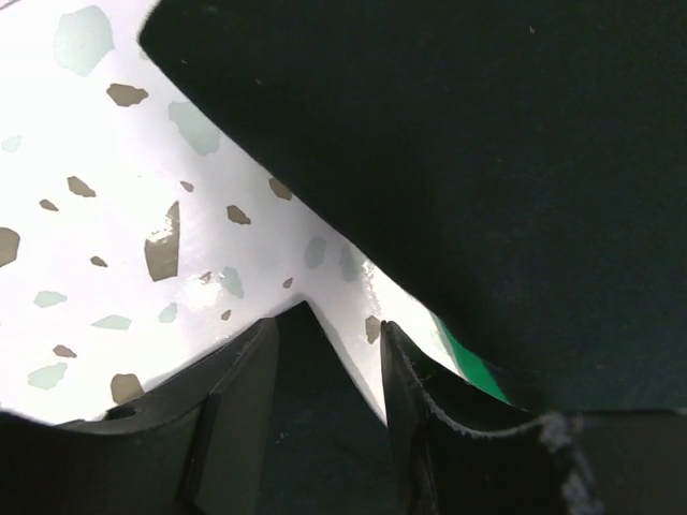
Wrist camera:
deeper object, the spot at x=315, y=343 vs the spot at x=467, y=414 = spot at x=315, y=343
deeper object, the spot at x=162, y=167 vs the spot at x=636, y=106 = spot at x=162, y=167
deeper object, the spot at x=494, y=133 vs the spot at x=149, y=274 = spot at x=149, y=274
